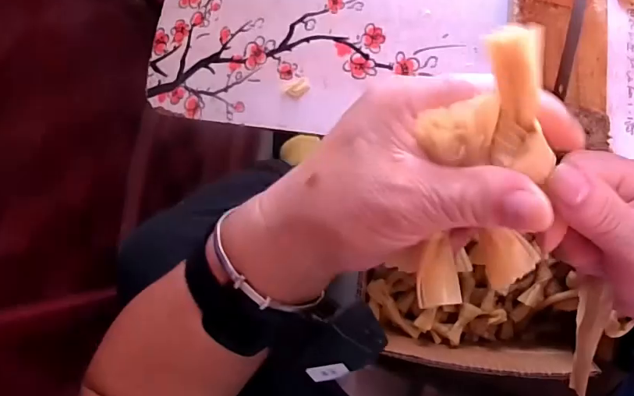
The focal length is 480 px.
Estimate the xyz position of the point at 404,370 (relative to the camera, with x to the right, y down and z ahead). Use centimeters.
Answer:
(12.9, 28.1, 73.7)

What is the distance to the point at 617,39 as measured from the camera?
247mm

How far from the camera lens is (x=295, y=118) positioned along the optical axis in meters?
0.283

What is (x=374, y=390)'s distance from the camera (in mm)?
718

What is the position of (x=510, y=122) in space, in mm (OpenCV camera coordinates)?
(72, -29, 169)

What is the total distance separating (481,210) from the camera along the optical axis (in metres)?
0.163

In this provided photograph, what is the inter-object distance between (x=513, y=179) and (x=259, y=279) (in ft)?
0.401

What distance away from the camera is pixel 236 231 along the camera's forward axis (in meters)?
0.224

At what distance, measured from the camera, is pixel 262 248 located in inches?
8.35

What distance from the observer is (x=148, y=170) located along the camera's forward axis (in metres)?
0.496

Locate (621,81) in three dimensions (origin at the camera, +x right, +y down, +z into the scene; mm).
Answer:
(186, -72, 247)

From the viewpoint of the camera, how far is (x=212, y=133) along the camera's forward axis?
0.685 m

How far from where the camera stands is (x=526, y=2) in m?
0.239
